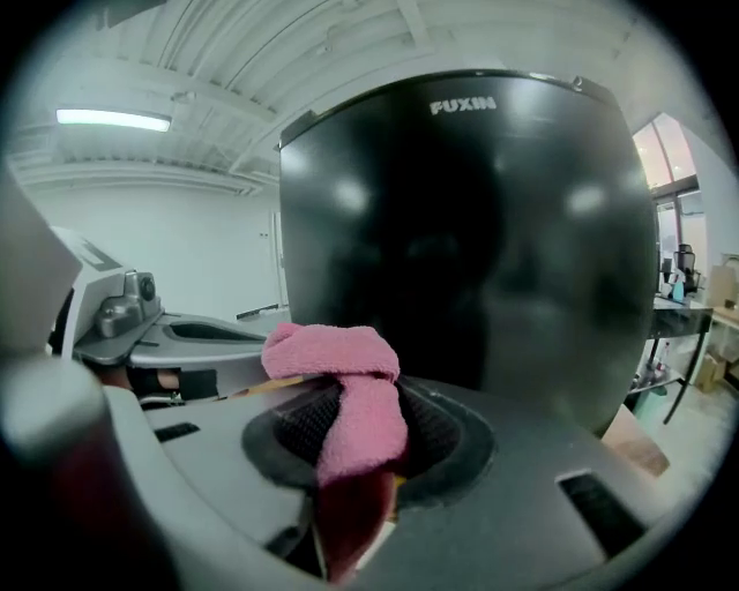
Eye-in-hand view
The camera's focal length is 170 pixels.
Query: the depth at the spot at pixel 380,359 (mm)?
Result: 95
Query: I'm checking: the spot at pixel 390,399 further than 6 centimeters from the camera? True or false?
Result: True.
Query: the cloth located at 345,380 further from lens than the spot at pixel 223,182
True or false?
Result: False.
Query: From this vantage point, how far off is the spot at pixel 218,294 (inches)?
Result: 95.5
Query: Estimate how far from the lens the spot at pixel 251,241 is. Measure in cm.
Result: 294.8
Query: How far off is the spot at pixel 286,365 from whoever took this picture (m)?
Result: 0.089
